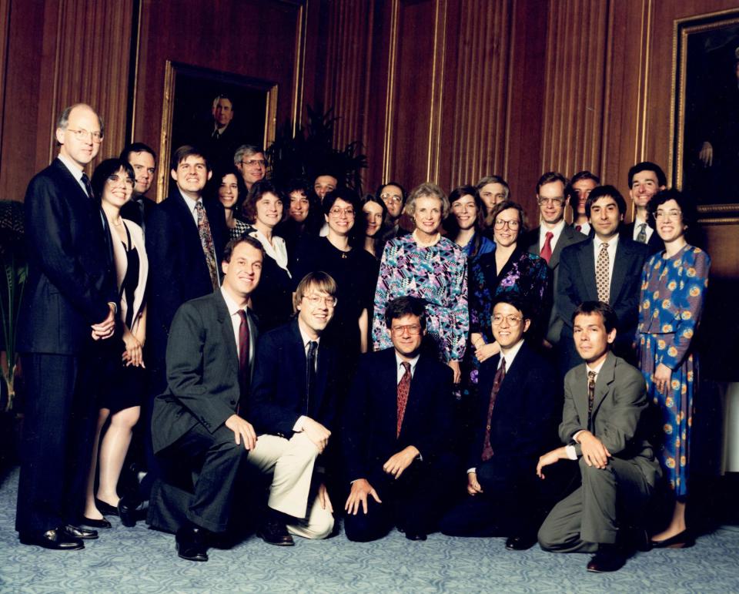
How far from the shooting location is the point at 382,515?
379cm

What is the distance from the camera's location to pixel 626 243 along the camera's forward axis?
4254 mm

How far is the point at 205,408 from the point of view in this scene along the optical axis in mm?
3531

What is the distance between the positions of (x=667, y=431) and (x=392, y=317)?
135cm

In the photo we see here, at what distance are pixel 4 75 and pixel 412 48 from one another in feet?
10.6

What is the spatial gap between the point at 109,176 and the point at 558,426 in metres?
2.31

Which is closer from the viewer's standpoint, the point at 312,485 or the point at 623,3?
the point at 312,485

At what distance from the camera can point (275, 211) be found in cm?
445

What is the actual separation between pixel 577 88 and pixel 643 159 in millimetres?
752

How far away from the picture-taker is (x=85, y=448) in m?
3.55

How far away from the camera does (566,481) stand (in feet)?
12.8

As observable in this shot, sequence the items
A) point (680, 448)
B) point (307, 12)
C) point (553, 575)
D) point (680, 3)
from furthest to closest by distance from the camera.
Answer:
1. point (307, 12)
2. point (680, 3)
3. point (680, 448)
4. point (553, 575)

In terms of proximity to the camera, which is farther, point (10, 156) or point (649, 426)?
point (10, 156)

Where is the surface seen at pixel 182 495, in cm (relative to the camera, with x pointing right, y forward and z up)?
(-78, 367, -83)

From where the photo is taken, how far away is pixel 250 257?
12.1ft

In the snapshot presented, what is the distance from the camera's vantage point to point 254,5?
7.41m

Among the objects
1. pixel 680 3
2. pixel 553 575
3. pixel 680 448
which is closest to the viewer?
pixel 553 575

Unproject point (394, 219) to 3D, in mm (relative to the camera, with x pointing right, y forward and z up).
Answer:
(154, 5410, 478)

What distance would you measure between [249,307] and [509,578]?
155 centimetres

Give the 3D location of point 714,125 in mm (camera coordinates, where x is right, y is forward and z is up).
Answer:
(2157, 5496, 1068)

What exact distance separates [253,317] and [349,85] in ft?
14.4

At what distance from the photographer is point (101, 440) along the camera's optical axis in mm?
4000

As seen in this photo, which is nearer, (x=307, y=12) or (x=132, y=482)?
(x=132, y=482)
